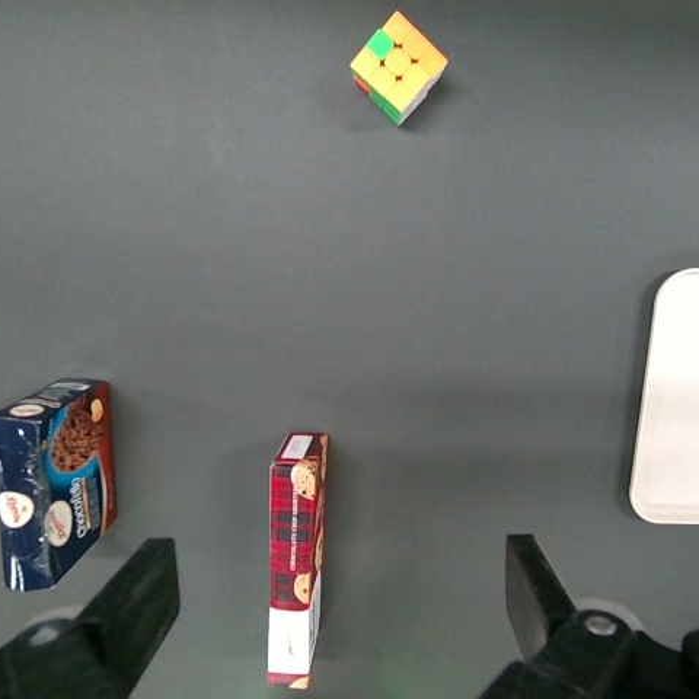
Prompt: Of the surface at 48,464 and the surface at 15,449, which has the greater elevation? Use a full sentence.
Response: The one that's higher is the surface at 15,449.

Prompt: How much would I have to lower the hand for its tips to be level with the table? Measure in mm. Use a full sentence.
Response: The tool tip's height over the table is 402 millimetres.

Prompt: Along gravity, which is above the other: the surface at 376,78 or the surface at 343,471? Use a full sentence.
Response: The one that's higher is the surface at 376,78.

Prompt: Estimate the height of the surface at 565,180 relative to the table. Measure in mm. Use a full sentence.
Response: The surface at 565,180 is 0 millimetres above the table.

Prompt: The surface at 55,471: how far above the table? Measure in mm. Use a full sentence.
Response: Measured up from the table, the surface at 55,471 is at 87 millimetres.

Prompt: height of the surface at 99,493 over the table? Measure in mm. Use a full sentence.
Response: Relative to the table, the height of the surface at 99,493 is 31 millimetres.

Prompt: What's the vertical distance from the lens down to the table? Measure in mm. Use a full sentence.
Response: The lens's height over the table is 551 millimetres.

